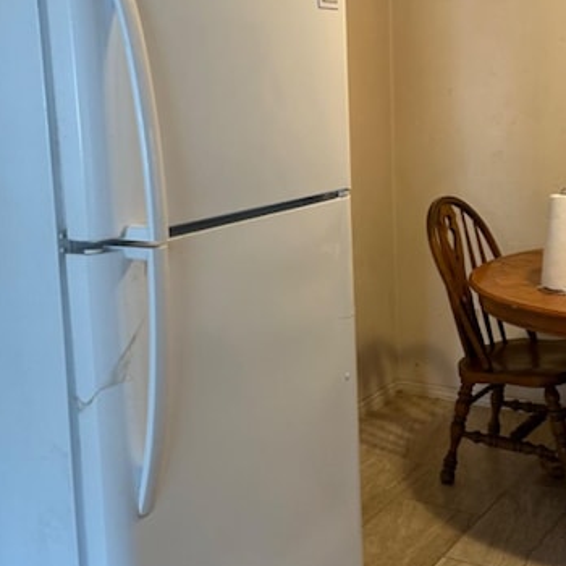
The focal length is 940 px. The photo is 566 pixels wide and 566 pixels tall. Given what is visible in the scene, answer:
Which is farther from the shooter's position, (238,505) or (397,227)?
(397,227)

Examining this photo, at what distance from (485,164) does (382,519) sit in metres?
1.48

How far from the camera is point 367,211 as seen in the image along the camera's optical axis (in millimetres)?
3748

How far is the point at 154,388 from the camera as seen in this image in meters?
1.45

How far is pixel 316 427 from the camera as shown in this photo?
6.07 feet

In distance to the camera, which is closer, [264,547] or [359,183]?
[264,547]

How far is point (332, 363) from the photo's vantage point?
6.17 feet

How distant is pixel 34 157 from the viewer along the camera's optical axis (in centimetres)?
140

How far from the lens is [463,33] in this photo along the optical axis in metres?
3.60

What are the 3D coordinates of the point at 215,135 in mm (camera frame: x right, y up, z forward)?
(-108, 241, 1528)

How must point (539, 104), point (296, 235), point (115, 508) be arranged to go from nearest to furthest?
point (115, 508) → point (296, 235) → point (539, 104)

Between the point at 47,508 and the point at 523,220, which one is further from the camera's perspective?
the point at 523,220

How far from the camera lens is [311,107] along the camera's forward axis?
175 cm

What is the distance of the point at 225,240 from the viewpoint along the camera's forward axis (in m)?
1.57

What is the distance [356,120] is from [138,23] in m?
2.34

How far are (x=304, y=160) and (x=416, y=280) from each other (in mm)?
2256

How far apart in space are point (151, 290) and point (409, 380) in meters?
2.78

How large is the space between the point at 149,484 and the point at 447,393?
2.64m

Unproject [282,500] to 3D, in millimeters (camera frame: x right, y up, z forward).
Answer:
(0, -403, 1780)

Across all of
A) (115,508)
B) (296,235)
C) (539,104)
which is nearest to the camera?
(115,508)

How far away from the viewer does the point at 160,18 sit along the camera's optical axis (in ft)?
4.59

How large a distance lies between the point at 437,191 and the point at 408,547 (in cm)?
157

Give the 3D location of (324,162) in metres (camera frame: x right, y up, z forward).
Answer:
(0.08, 0.23, 1.81)
